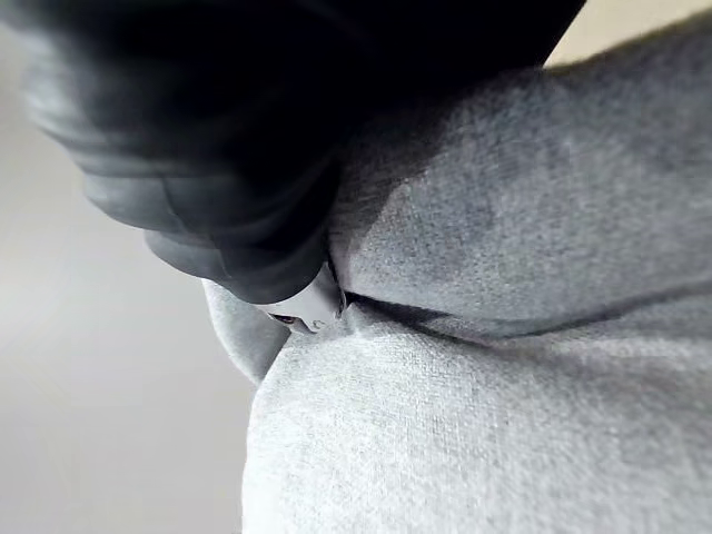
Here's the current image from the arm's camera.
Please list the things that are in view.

In view are grey cushions, a black sleeve-like shape, a small white object with a dark mark, and a plain pale surface at the left.

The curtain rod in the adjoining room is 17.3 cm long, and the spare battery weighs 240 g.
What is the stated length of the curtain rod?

17.3 cm

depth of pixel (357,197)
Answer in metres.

about 0.076m

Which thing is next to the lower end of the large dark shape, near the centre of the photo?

A small white object with a dark mark is next to the lower end of the dark shape.

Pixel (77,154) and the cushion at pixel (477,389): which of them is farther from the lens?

the cushion at pixel (477,389)

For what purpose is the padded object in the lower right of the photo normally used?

It is normally used to provide a soft surface for sitting or leaning.

